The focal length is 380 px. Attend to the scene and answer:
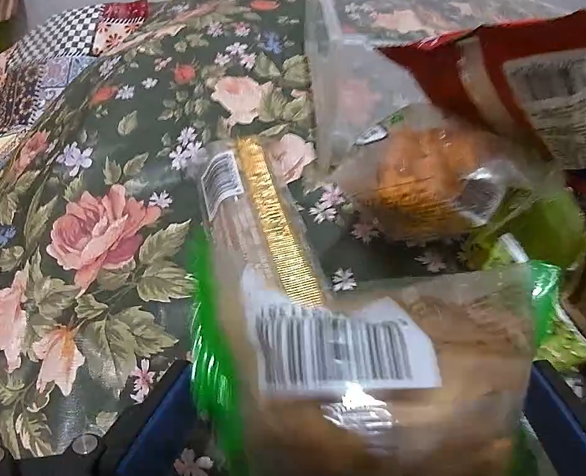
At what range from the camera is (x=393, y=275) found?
15.7 centimetres

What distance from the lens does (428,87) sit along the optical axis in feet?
0.45

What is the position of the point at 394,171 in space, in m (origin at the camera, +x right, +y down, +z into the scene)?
(0.035, -0.024, 0.131)

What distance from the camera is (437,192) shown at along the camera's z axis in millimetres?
129

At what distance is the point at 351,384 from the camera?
79 millimetres

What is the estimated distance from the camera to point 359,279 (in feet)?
0.52

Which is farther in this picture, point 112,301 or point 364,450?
point 112,301

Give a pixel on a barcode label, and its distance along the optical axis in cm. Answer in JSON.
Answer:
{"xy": [357, 350], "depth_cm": 8.3}

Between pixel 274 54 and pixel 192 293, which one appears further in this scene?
pixel 274 54

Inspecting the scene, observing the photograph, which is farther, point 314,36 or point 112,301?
point 314,36

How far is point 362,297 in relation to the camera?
9.6 centimetres

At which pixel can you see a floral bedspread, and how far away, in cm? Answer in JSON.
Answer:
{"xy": [71, 251], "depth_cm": 17.4}

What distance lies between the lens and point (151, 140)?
0.22m

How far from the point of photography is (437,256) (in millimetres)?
161

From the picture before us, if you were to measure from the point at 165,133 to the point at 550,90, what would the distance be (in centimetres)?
20.7

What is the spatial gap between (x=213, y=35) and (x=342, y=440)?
0.30 metres

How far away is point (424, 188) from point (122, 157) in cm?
17.4

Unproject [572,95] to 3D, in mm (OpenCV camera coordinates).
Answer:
(95, -52, 100)

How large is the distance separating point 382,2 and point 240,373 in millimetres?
293
